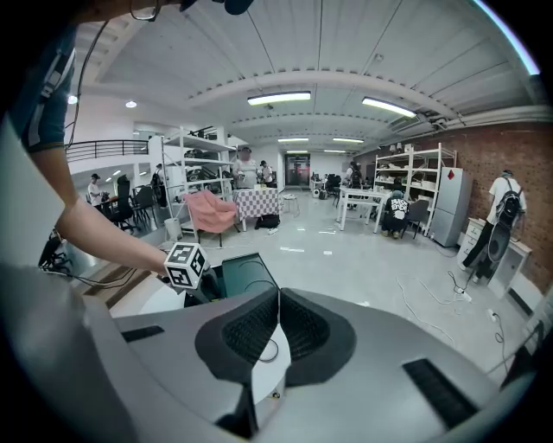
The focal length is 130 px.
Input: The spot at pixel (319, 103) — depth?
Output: From the lens, the spot at pixel (319, 103) is about 3.78 m away.
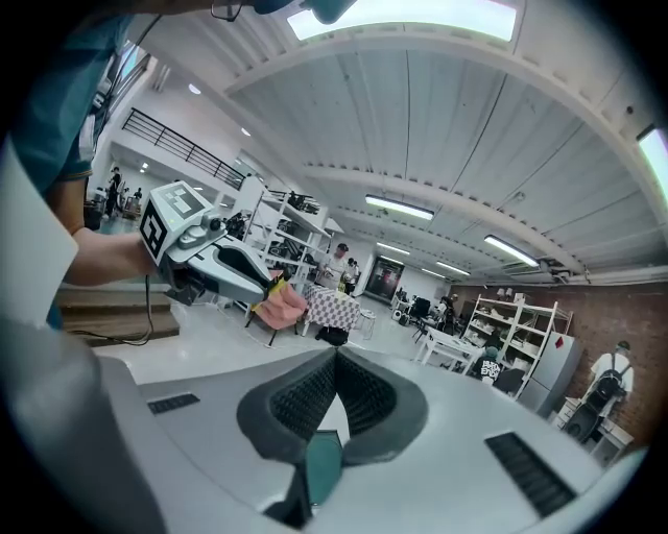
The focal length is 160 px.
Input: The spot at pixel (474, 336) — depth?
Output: From the lens, the spot at pixel (474, 336) is about 5.29 m away.
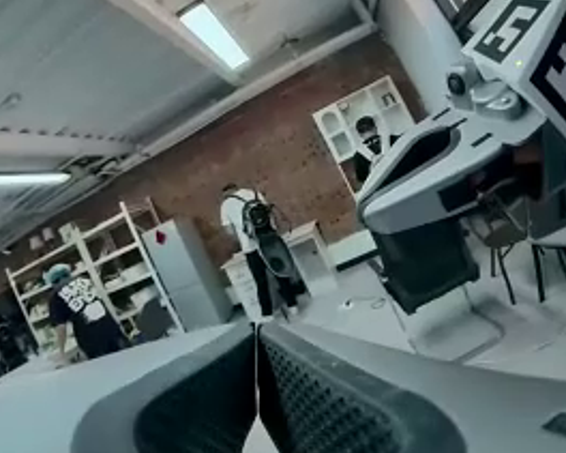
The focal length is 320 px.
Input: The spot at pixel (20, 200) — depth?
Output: From the lens, the spot at pixel (20, 200) is about 6.02 m away.
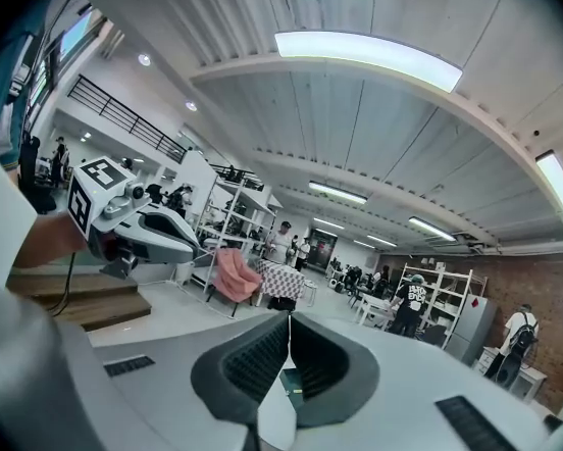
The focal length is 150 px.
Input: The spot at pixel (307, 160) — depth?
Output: From the lens, the spot at pixel (307, 160) is about 4.41 m away.
